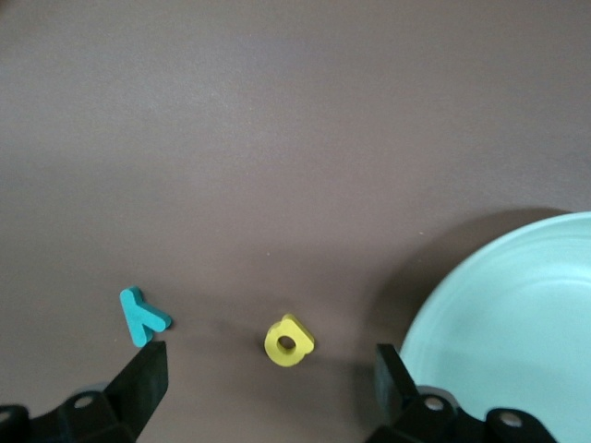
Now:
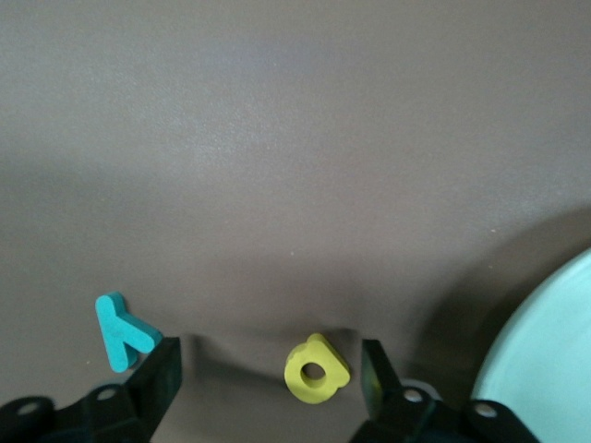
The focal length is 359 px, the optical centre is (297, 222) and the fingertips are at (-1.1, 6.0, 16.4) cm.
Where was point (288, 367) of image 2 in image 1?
[267, 340]
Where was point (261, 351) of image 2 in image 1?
[247, 327]
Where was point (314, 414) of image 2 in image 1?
[287, 375]
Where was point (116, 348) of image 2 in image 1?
[137, 328]
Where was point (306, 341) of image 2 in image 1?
[280, 320]
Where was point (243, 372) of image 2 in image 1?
[233, 343]
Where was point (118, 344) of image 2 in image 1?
[138, 326]
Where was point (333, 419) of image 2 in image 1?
[302, 379]
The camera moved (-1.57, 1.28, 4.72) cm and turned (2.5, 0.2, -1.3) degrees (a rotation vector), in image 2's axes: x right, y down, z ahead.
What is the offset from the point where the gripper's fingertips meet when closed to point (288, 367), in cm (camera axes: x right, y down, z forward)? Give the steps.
Match in image 1: (267, 340)
Lens distortion: small
Corrected for the turn = (267, 340) rotated by (-2.5, -0.2, 1.3) degrees = (262, 357)
Shift in x = 262 − 288 = -26 px
Pixels from centre = 262 − 297 = -35 px
Depth = (focal length × move right − pixels from centre × move ahead) / shift = (359 × (-1.57) − (-35) × 4.72) / (-26) = (-563.63 − (-165.2)) / (-26) = -398.43 / (-26) = 15.3 cm
Right of the camera = (x − centre x) × depth / focal length = (288 − 297) × 15.3 / 359 = -0.4 cm
Down from the camera = (y − centre y) × depth / focal length = (367 − 222) × 15.3 / 359 = 6.2 cm
From the fingertips = (right, down, depth) − fingertips = (-0.4, 6.2, 15.3) − (-1.1, 6.0, 16.4) = (0.7, 0.2, -1.1) cm
Would closing now pinch that exact spot? yes
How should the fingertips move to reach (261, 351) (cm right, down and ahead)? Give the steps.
Match in image 1: (247, 327)
Lens distortion: small
Corrected for the turn = (247, 327) rotated by (-2.5, -0.2, 1.3) degrees = (242, 343)
Shift in x = 242 − 261 = -19 px
Pixels from centre = 242 − 297 = -55 px
Depth = (focal length × move right − pixels from centre × move ahead) / shift = (359 × (-1.57) − (-55) × 4.72) / (-19) = (-563.63 − (-259.6)) / (-19) = -304.03 / (-19) = 16.0 cm
Right of the camera = (x − centre x) × depth / focal length = (261 − 297) × 16.0 / 359 = -1.6 cm
Down from the camera = (y − centre y) × depth / focal length = (351 − 222) × 16.0 / 359 = 5.7 cm
From the fingertips = (right, down, depth) − fingertips = (-1.6, 5.7, 16.0) − (-1.1, 6.0, 16.4) = (-0.5, -0.3, -0.4) cm
Would closing now pinch that exact spot? yes
